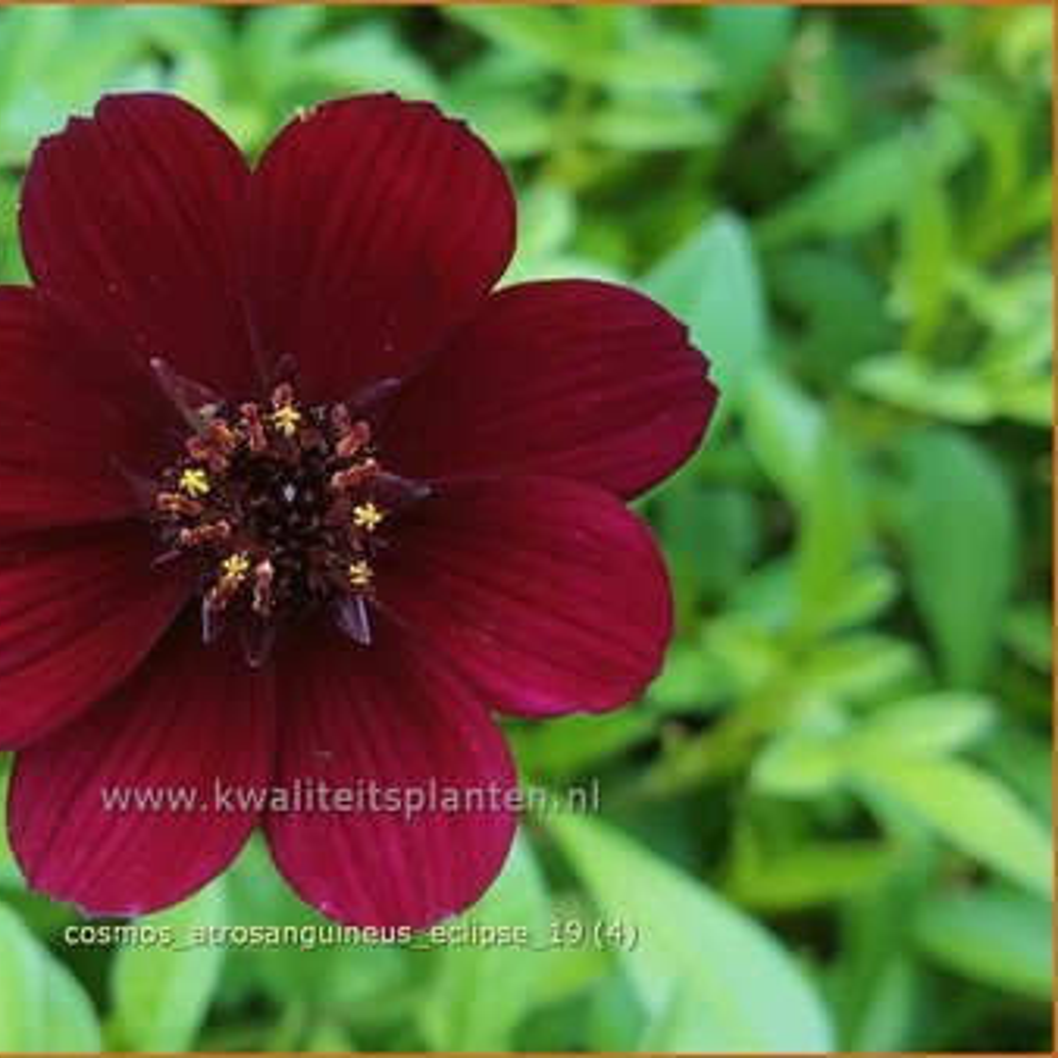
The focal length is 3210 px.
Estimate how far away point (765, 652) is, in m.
0.214
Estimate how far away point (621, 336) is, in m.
0.162
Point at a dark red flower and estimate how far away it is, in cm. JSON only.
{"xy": [277, 508], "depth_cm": 16.9}
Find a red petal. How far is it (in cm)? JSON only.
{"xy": [558, 392], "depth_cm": 16.4}
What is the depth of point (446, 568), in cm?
16.8
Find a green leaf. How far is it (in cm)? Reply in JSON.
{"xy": [696, 950], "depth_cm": 20.6}
